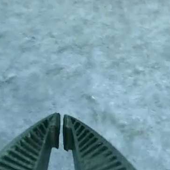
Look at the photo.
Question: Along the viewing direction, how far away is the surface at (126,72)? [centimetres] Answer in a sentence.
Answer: The photo places the surface at (126,72) at a depth of 17.3cm.

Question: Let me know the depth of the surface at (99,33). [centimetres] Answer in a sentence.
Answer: The z-distance from the camera to the surface at (99,33) is 19.1cm.

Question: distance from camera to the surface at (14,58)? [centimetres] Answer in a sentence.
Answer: Along the camera's viewing axis, the surface at (14,58) is 18.8cm out.

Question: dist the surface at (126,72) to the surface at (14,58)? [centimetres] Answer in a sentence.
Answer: The 3D distance between the surface at (126,72) and the surface at (14,58) comes to 9.9cm.

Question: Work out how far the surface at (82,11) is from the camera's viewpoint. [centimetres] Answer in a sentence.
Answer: The surface at (82,11) has a depth from the camera of 20.2cm.

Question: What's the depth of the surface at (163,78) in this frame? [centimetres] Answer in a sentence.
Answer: The estimated depth of the surface at (163,78) from the camera is 16.9cm.

